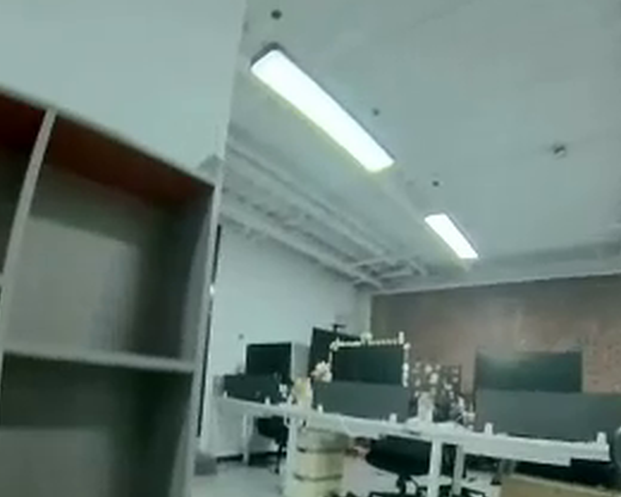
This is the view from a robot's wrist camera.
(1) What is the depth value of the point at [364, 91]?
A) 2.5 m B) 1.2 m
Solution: A) 2.5 m
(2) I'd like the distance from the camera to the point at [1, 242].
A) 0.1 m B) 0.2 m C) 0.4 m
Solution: C) 0.4 m
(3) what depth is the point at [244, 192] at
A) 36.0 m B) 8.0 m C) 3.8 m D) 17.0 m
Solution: C) 3.8 m
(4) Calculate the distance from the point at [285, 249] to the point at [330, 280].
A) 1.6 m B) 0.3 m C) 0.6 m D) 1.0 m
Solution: D) 1.0 m
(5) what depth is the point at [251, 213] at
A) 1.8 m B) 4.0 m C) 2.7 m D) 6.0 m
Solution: B) 4.0 m
